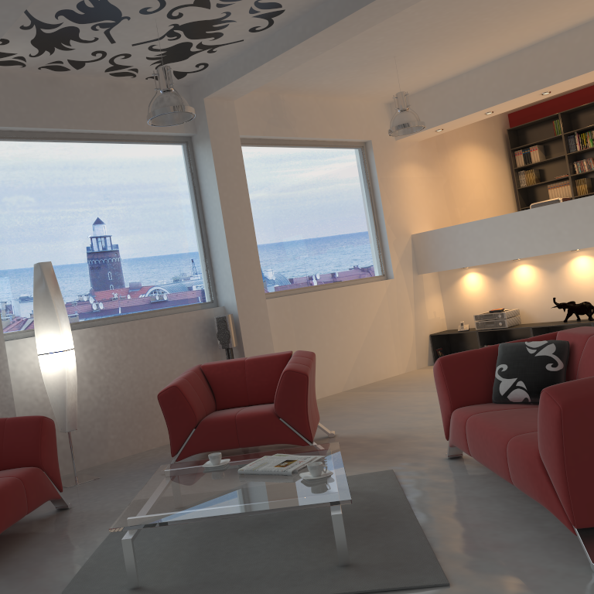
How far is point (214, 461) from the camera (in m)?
3.960
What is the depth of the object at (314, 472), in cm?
340.4
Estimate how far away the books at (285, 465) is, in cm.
370.9
